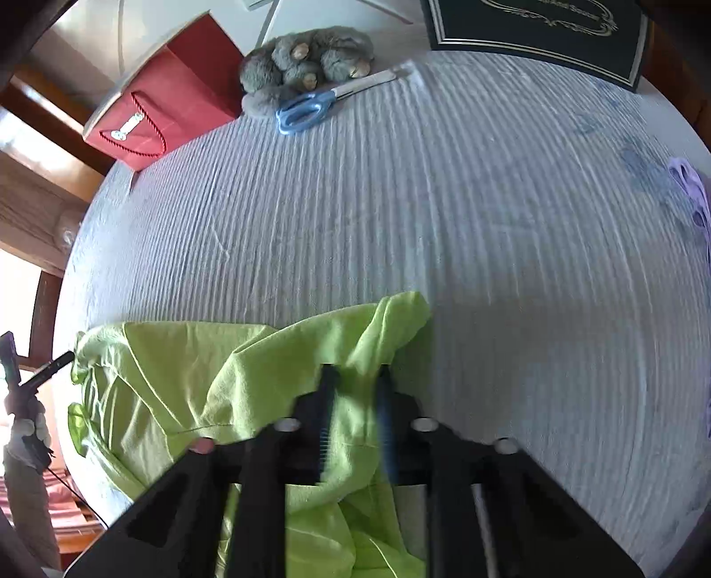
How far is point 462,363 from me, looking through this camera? about 13 centimeters
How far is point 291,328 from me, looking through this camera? about 14 centimeters
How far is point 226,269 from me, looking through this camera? about 20 centimeters
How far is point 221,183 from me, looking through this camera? about 23 centimeters
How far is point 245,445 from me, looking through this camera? about 7 centimeters
